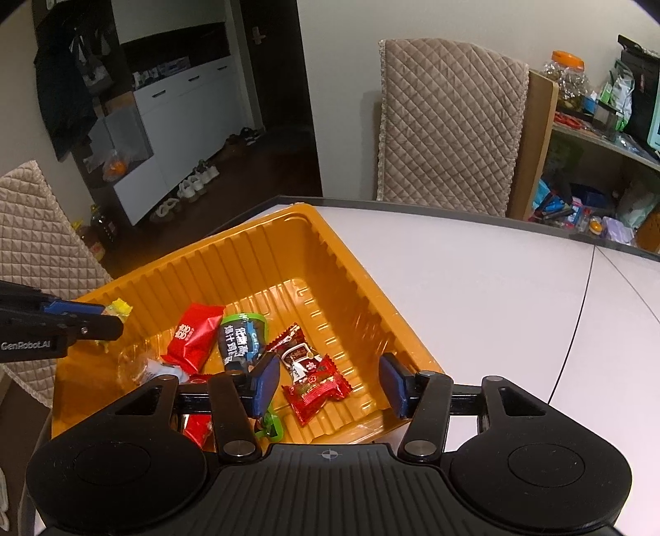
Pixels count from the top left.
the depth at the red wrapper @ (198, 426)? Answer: about 181 mm
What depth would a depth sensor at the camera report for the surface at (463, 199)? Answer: about 898 mm
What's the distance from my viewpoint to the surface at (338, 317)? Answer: about 247 mm
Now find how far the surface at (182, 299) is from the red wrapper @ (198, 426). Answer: about 133 mm
